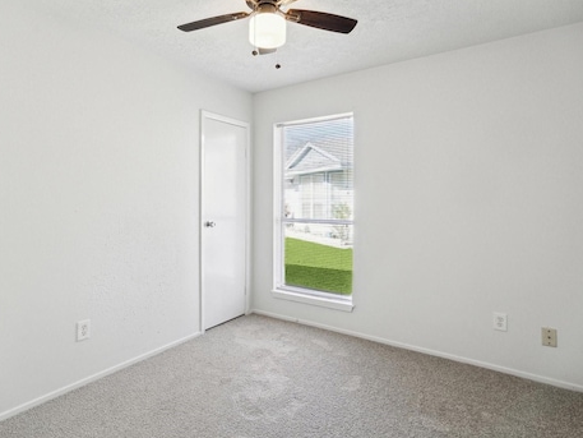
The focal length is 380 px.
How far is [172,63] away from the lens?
10.1 feet

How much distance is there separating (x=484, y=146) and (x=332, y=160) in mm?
1323

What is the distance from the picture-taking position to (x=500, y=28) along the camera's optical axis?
260 cm

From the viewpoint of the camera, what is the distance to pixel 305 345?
3288mm

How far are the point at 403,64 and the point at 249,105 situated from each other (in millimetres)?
1623

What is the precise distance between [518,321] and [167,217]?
2.75m

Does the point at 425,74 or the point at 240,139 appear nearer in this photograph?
the point at 425,74

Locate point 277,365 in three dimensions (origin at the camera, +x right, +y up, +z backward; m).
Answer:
(-0.11, -1.09, -2.89)

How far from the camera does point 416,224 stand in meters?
3.20

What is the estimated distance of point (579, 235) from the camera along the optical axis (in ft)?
8.54

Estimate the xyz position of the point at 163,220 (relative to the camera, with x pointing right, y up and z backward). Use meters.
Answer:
(-1.06, -0.01, -3.08)

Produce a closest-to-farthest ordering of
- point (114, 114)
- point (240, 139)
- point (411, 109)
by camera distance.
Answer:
point (114, 114), point (411, 109), point (240, 139)

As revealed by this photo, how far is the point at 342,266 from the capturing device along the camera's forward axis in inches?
163

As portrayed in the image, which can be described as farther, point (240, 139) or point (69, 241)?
point (240, 139)

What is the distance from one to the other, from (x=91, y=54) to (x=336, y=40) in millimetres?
1728

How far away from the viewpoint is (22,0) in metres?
2.06

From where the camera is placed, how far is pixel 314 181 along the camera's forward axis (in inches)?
152

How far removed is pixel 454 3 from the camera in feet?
7.42

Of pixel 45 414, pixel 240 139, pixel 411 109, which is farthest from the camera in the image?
pixel 240 139

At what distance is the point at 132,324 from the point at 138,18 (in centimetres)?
218

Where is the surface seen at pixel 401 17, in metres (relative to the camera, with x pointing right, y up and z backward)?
(0.70, 1.29, -2.41)

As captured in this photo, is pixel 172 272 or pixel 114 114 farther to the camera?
pixel 172 272

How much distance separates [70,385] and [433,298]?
271 centimetres
